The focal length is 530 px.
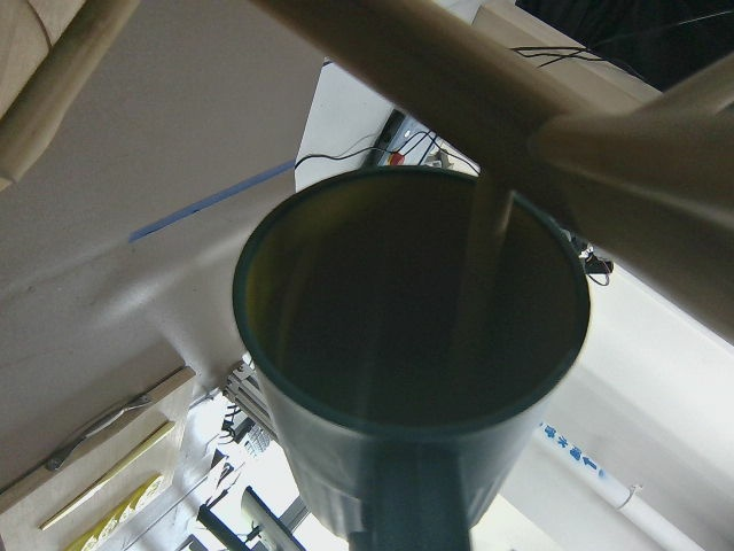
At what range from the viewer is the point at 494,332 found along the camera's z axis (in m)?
0.15

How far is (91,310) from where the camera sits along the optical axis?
42.5 cm

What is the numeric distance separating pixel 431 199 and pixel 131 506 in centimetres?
77.6

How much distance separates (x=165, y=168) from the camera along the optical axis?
1.276ft

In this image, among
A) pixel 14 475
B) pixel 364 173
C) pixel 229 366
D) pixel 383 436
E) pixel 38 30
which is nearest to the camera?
pixel 383 436

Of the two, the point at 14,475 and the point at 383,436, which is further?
the point at 14,475

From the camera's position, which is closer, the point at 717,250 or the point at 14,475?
the point at 717,250

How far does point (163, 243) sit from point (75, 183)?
0.12 m

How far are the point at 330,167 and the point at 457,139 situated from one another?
2.512 ft

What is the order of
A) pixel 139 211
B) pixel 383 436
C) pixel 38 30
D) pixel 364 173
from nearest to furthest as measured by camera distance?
pixel 383 436 < pixel 364 173 < pixel 38 30 < pixel 139 211

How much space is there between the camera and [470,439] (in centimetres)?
9.4

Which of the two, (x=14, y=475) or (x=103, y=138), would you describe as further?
(x=14, y=475)

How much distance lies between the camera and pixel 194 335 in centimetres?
61.2

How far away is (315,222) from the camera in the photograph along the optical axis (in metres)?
0.14

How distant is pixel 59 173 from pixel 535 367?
30.1 centimetres

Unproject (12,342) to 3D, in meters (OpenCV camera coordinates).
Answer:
(-0.250, 0.045, 0.374)

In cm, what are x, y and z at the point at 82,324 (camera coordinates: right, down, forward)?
(-22.8, 3.7, 42.6)

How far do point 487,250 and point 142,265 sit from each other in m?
0.38

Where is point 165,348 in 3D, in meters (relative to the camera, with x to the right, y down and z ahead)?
(-0.217, 0.075, 0.574)

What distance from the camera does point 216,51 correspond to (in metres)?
0.35

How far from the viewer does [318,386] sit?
0.16 m

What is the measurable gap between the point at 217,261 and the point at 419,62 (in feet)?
1.48

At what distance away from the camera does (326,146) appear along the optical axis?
81.0 cm
